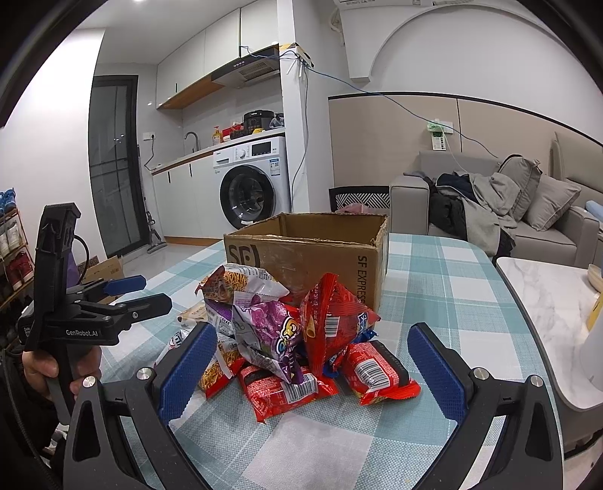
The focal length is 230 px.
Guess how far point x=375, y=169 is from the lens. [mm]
1668 millimetres
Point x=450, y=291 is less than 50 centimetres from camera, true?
Yes
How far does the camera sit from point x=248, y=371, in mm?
179 millimetres
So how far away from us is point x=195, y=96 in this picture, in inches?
72.7 inches
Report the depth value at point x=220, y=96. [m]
1.868 metres
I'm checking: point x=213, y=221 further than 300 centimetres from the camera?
No
